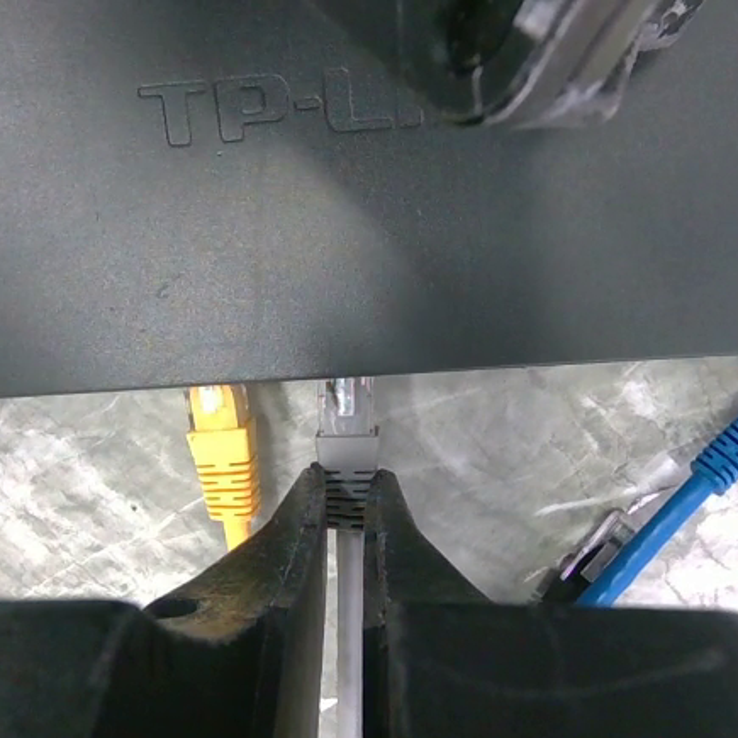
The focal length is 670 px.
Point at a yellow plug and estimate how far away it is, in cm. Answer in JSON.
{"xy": [221, 423], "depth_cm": 14.0}
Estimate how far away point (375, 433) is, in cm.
14.2
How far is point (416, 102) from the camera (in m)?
0.113
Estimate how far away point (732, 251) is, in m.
0.118
